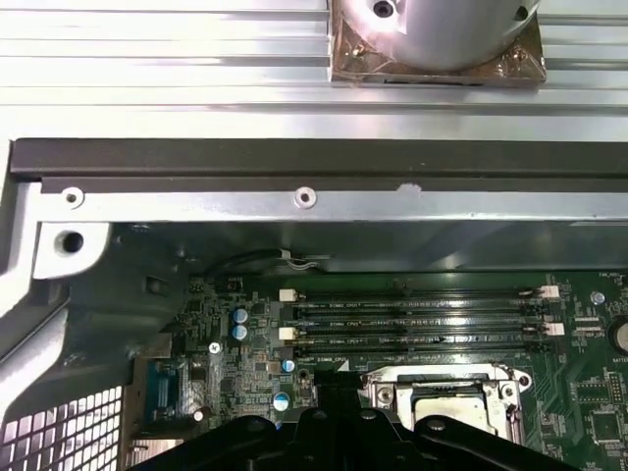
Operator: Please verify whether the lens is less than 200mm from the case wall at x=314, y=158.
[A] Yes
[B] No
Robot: [A] Yes
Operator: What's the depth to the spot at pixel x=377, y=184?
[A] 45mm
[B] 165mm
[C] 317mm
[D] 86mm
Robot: [D] 86mm
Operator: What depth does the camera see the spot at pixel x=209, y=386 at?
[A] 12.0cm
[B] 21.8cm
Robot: [B] 21.8cm
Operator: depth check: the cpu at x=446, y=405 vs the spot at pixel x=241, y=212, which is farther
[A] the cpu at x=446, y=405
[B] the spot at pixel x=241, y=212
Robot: [A] the cpu at x=446, y=405
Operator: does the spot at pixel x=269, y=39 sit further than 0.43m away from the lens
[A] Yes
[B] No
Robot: [B] No
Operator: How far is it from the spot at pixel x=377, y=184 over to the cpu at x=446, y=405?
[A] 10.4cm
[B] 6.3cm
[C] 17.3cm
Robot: [C] 17.3cm
